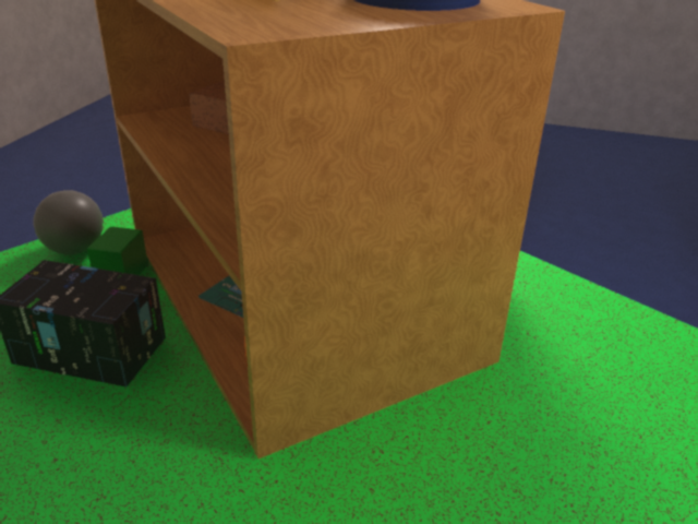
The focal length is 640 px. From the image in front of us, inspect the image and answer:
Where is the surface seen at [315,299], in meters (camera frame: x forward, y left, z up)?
(0.451, 0.023, -0.027)

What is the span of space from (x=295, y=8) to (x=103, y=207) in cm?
253.0

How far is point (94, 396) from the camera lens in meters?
0.555

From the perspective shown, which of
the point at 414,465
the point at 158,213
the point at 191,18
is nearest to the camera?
the point at 191,18

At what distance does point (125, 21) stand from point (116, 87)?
0.225 ft

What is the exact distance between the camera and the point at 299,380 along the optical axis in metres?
0.482

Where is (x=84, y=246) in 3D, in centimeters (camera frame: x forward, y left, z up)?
(73.0, 30.2, 1.8)

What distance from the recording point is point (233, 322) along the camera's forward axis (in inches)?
25.02

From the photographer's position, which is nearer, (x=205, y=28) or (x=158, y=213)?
(x=205, y=28)

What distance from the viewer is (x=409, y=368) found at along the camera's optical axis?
0.542 m

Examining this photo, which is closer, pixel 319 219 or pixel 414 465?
pixel 319 219

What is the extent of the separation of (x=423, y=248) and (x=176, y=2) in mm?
246

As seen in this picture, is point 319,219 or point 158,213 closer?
point 319,219

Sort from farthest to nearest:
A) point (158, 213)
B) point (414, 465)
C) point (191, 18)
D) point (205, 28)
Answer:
1. point (158, 213)
2. point (414, 465)
3. point (191, 18)
4. point (205, 28)

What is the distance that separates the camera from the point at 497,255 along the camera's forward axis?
53.0 centimetres

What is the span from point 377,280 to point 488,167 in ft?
0.383

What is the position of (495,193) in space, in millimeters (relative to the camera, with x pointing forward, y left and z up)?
(493, -113, 52)

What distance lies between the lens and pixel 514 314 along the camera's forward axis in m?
0.670

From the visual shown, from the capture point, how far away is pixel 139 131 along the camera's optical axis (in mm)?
653

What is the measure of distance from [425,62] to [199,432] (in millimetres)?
337

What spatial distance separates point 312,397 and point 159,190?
1.227 ft

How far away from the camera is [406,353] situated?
530mm

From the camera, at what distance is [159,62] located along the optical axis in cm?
68.6
